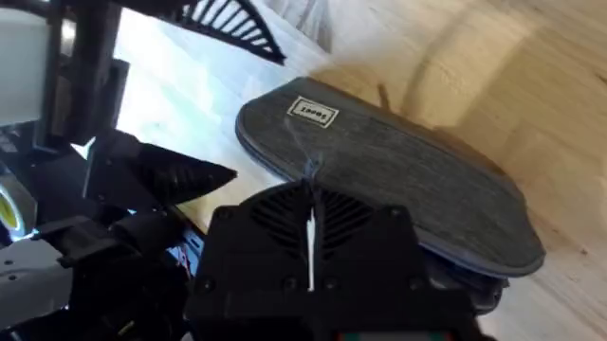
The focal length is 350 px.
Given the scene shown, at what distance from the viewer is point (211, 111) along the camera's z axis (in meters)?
0.381

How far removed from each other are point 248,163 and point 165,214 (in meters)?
0.157

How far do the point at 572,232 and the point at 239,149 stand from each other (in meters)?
0.304

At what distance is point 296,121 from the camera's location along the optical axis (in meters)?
0.251

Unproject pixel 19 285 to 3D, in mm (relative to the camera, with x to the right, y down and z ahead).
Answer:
(-247, 103, 297)

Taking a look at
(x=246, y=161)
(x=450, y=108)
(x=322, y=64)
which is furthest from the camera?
(x=246, y=161)

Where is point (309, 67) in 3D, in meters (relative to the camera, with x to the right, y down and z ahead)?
(0.002, -0.087, 0.309)

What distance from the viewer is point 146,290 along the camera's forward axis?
0.418m

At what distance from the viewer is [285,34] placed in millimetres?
310

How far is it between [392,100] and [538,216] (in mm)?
141

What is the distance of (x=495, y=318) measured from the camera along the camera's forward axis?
0.991 feet

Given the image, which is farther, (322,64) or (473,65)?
(322,64)

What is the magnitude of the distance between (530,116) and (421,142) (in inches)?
3.11

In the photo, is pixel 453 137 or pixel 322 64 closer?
pixel 453 137

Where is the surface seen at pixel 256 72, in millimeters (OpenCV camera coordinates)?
(-49, -91, 337)

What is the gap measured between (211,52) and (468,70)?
24.4cm

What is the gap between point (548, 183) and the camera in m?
0.250

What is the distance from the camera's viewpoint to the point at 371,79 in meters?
0.286

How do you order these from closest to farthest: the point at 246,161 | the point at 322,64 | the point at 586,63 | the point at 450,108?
the point at 586,63, the point at 450,108, the point at 322,64, the point at 246,161

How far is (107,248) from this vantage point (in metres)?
0.369

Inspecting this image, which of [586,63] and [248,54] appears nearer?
[586,63]

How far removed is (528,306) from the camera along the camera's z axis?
28.6cm

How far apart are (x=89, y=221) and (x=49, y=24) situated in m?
0.273
